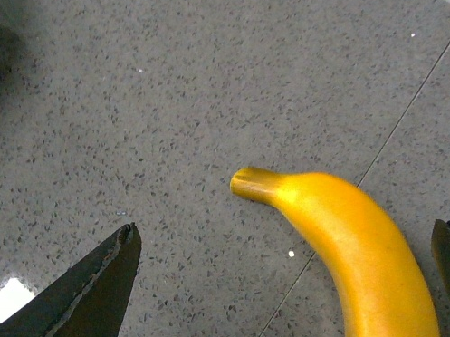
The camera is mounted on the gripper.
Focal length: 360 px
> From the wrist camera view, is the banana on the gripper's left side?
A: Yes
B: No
B
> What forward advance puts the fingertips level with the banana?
0.5 inches
